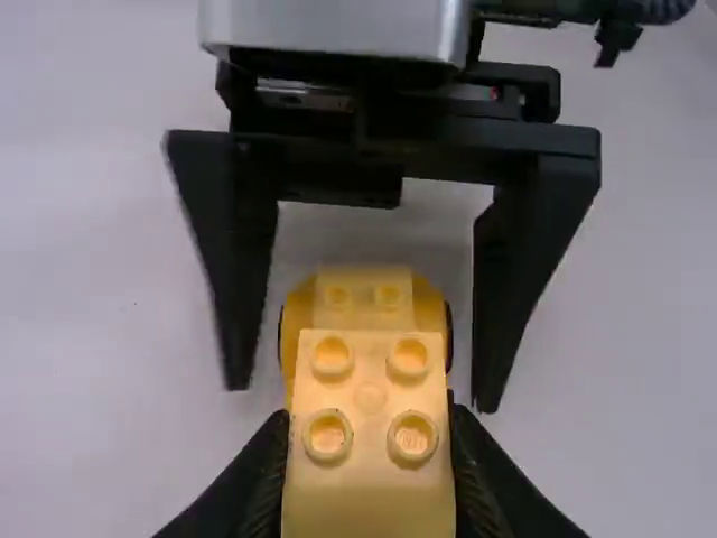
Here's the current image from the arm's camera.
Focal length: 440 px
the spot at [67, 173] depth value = 9.2 in
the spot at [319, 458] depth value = 3.2 in
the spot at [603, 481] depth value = 5.8 in
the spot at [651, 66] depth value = 11.2 in
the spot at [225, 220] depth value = 4.9 in
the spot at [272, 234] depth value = 6.6 in
